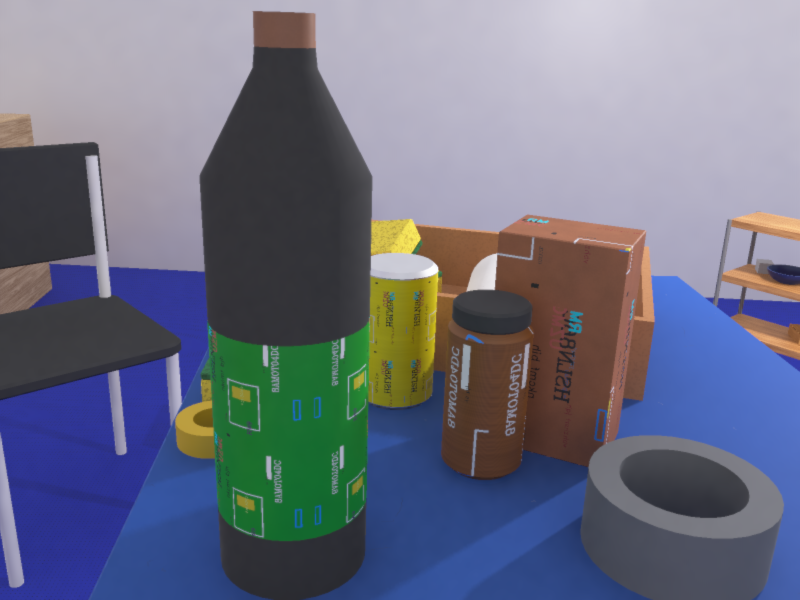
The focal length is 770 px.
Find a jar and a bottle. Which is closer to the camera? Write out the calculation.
Jar: pixel (486, 383), depth ≈ 52.3 cm
Bottle: pixel (288, 323), depth ≈ 37.7 cm
Depths: 37.7 < 52.3
Answer: bottle
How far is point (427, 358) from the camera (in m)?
0.65
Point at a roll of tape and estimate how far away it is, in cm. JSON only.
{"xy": [676, 542], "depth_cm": 42.6}
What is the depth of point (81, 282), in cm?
349.9
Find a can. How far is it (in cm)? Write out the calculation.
Pixel: (402, 330)
Edge pixels: (401, 409), (404, 253)
Apparent size = √((404 − 401)² + (409 − 253)²) = 156 px
Physical size ≈ 13.2 cm
Distance = focal length × physical size / apparent size = 770 × 13.2 / 156 = 65.2 cm
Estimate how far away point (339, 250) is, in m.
0.38
